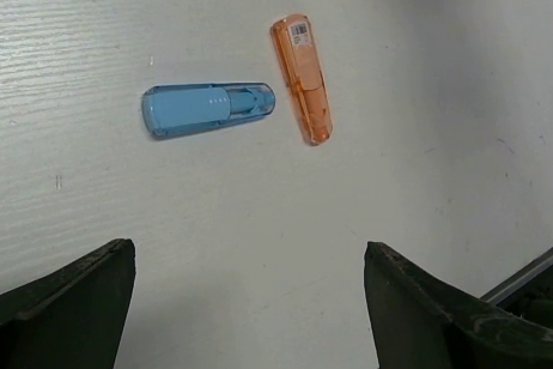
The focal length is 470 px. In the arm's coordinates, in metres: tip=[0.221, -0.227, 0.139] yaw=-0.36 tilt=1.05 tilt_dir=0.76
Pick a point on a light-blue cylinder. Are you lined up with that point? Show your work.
Light-blue cylinder: pixel (208, 110)
Spot straight below the gripper: (112, 232)
Gap right in the image ≈ 0.049 m
Gap up in the image ≈ 0.068 m
Image right, in the arm's axes = (cos(yaw), sin(yaw)) = (cos(-0.36), sin(-0.36)) = (0.936, -0.352)
Image up, in the arm's axes = (-sin(yaw), cos(yaw)) = (0.352, 0.936)
Move = gap right × image right + gap up × image up = 0.049 × (0.936, -0.352) + 0.068 × (0.352, 0.936) = (0.070, 0.046) m
Target = tip + move = (0.221, -0.227) + (0.070, 0.046) = (0.291, -0.181) m
Length of the move = √(0.070² + 0.046²) = 0.084 m
Lined up (within 0.02 m)? 0.084 ≥ 0.02, so no
